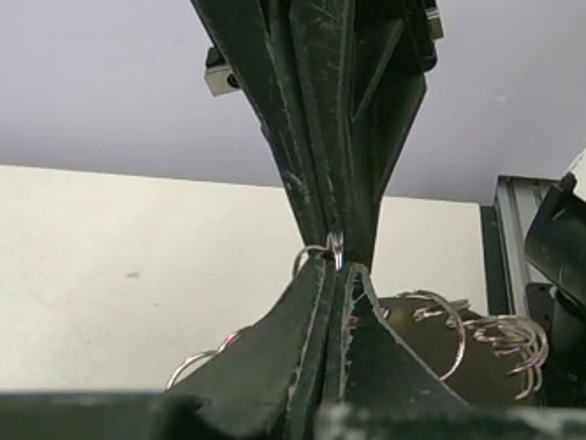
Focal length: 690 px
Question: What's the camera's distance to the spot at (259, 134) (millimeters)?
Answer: About 808mm

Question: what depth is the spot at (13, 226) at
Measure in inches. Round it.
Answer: About 28in

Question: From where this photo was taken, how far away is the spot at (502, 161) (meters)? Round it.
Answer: About 0.76m

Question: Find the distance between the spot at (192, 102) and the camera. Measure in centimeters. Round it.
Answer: About 80cm

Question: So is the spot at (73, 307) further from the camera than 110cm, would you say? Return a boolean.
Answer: False

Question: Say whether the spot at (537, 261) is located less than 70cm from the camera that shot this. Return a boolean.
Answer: True

